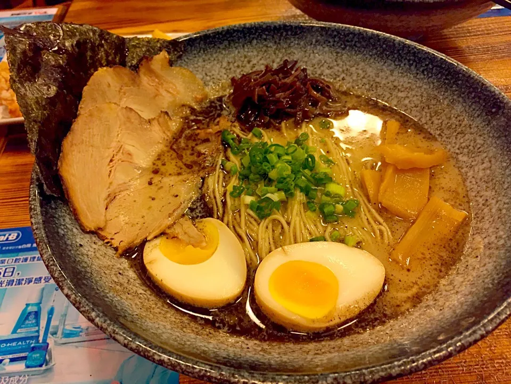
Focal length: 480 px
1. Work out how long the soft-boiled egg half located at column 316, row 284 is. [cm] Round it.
Roughly 5 cm at its longest.
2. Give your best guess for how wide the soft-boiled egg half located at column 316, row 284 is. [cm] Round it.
Something like 4 cm.
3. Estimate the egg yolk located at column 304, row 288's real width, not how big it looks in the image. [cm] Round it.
Around 3 cm, I'd say.
